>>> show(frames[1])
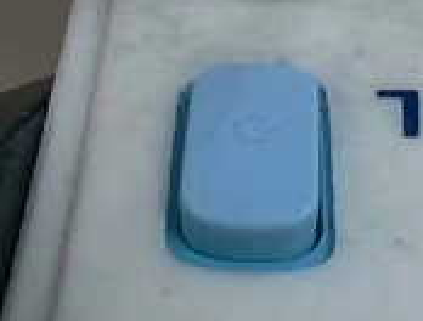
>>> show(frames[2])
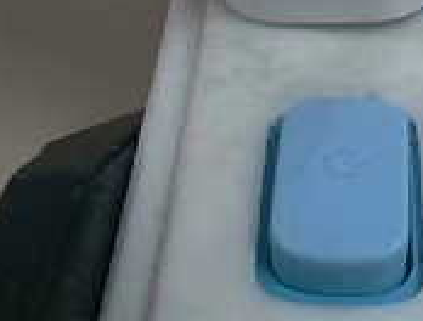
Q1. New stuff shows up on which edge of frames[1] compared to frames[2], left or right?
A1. Right

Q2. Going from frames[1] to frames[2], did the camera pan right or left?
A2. Left

